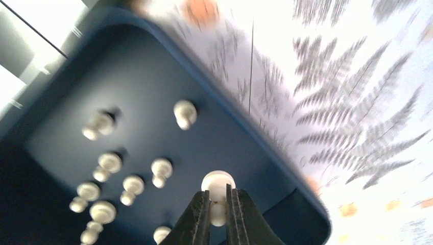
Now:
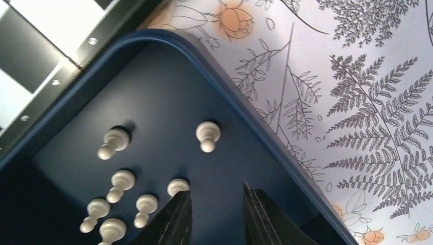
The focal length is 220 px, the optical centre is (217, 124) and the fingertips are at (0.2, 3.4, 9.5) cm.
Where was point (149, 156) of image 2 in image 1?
[133, 137]
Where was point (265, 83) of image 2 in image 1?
[234, 65]
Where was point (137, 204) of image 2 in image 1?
[124, 185]
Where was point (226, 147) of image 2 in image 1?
[203, 124]
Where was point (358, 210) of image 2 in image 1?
[332, 182]
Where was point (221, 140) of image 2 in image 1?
[197, 118]
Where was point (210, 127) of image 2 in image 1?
[186, 105]
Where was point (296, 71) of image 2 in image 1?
[261, 54]
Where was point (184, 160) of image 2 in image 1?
[166, 139]
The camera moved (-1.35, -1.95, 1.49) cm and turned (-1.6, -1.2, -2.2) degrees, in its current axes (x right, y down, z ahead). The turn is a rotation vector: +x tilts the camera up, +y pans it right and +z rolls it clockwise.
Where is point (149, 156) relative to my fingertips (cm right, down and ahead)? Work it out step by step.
In image 1: (133, 137)
Lens distortion: small
With the camera's turn undone = (133, 137) rotated by (1.6, 1.2, 2.2) degrees = (138, 128)
Parallax in y = 128 - 156 = -28 px
Pixels from centre = 128 - 124 = 4 px
Depth = (focal length * move down - pixels from centre * move ahead) / parallax = (220 * (-1.95) - 4 * 1.49) / (-28) = (-429 - 5.96) / (-28) = -434.96 / (-28) = 15.5 cm
Right of the camera = (x - centre x) * depth / focal length = (149 - 217) * 15.5 / 220 = -4.8 cm
Down from the camera = (y - centre y) * depth / focal length = (156 - 124) * 15.5 / 220 = 2.3 cm
Offset = (right, down, depth) - fingertips = (-4.8, 2.3, 15.5) - (0.2, 3.4, 9.5) = (-5.0, -1.1, 6.0) cm
Would closing now pinch that exact spot? no
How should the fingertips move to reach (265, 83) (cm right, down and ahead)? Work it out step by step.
In image 1: (234, 65)
Lens distortion: small
With the camera's turn undone = (234, 65) rotated by (1.6, 1.2, 2.2) degrees = (241, 59)
Parallax in x = 241 - 265 = -24 px
Pixels from centre = 241 - 217 = 24 px
Depth = (focal length * move right - pixels from centre * move ahead) / parallax = (220 * (-1.35) - 24 * 1.49) / (-24) = (-297 - 35.76) / (-24) = -332.76 / (-24) = 13.9 cm
Right of the camera = (x - centre x) * depth / focal length = (265 - 217) * 13.9 / 220 = 3.0 cm
Down from the camera = (y - centre y) * depth / focal length = (83 - 124) * 13.9 / 220 = -2.6 cm
Offset = (right, down, depth) - fingertips = (3.0, -2.6, 13.9) - (0.2, 3.4, 9.5) = (2.8, -6.0, 4.4) cm
Would closing now pinch that exact spot? no
